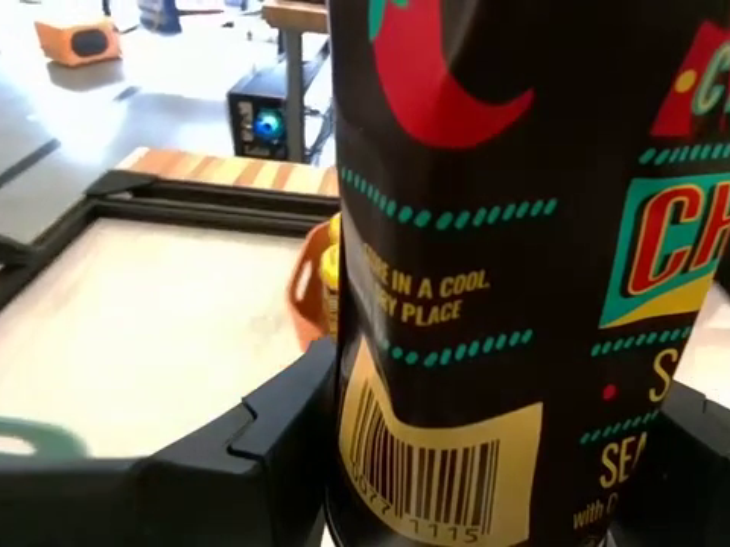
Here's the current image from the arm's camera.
estimated depth of the spot at (23,251) ... 0.480 m
camera range to the spot at (396,382) ... 0.056 m
closer: the spot at (44,263) or the spot at (172,164) ... The spot at (44,263)
camera depth of the spot at (679,297) ... 0.055 m
closer one (the spot at (266,338), the spot at (25,213)) ... The spot at (266,338)
